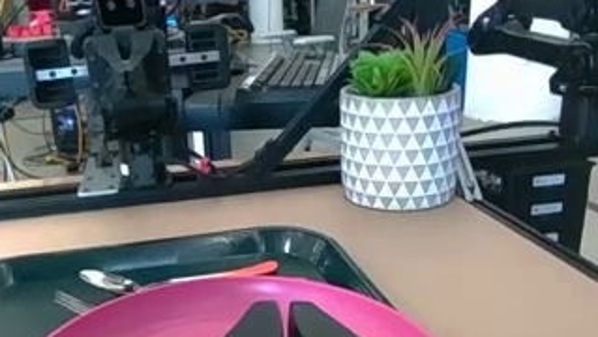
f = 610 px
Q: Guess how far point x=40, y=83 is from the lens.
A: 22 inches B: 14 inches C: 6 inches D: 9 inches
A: A
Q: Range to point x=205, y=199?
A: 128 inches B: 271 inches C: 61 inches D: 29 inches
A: D
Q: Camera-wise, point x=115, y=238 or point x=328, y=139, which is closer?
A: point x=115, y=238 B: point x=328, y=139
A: A
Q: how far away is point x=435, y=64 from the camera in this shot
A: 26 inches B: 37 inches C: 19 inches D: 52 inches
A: A
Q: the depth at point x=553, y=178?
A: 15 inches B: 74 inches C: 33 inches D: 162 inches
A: C
